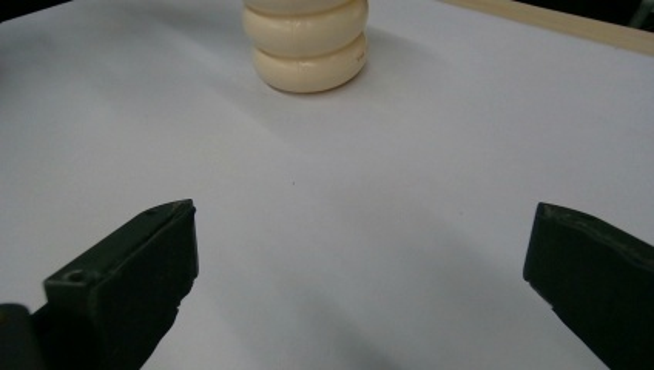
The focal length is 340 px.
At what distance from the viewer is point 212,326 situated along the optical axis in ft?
0.55

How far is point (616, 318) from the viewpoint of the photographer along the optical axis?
68mm

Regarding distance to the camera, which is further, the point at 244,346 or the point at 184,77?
the point at 184,77

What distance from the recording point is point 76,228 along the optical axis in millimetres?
215

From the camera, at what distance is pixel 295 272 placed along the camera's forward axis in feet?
0.60

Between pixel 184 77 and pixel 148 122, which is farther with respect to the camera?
pixel 184 77

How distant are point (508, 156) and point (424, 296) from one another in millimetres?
117

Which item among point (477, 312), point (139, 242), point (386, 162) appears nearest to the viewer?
point (139, 242)

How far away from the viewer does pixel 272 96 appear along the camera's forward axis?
0.29 metres

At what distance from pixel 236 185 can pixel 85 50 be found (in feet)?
1.01

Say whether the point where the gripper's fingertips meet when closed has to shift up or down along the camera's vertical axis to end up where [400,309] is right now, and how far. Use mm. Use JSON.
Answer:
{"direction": "down", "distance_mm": 54}

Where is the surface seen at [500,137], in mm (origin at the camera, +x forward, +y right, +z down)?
(233, 122, -33)

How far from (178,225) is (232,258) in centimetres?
12.0

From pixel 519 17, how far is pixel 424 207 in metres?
0.32

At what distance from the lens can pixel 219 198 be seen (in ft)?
0.72

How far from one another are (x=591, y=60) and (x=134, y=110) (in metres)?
0.40

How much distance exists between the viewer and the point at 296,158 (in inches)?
9.36

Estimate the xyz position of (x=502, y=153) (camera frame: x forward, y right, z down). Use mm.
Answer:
(223, 117, -21)

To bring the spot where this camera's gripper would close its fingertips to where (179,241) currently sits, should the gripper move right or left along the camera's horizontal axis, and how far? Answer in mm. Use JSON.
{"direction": "left", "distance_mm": 43}

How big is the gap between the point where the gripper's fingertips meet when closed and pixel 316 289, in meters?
0.08

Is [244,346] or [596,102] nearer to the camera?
[244,346]

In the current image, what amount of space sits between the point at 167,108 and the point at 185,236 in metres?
0.25

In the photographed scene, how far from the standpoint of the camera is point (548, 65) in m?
0.28

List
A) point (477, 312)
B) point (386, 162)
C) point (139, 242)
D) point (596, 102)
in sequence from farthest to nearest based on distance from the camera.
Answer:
point (596, 102) > point (386, 162) > point (477, 312) > point (139, 242)

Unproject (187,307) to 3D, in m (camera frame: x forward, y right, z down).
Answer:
(0.174, -0.072, 0.064)

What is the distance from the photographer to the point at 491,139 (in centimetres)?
23.3

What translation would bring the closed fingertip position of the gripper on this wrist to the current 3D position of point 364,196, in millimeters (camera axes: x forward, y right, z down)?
(98, 15, 1)
